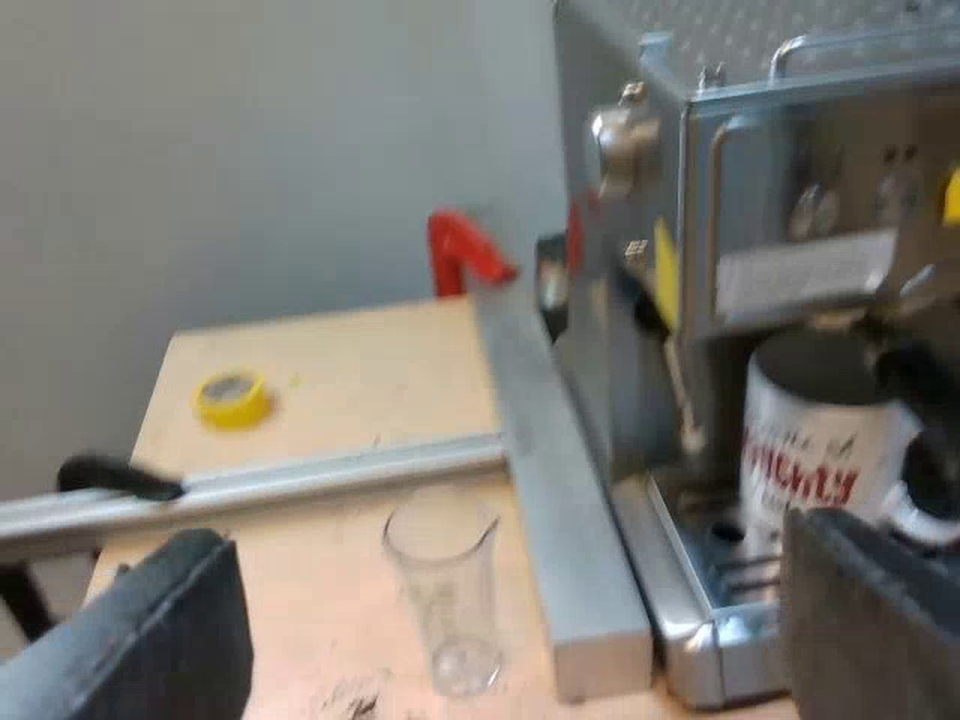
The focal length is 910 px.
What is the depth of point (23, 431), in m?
1.046
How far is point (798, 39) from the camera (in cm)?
31.1
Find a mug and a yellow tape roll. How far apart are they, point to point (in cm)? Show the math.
Mug: pixel (828, 435), depth: about 44.1 cm
Yellow tape roll: pixel (231, 401), depth: about 70.8 cm
Gap across the image: about 36.4 cm
Depth gap = 70.8 - 44.1 = 26.7 cm
Straight-line distance = sqrt(gap across the image^2 + depth gap^2) = sqrt(36.4^2 + 26.7^2) = 45.1 cm
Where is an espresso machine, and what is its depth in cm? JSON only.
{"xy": [765, 173], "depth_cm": 32.4}
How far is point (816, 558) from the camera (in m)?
0.106
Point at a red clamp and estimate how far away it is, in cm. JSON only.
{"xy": [458, 243], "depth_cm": 80.1}
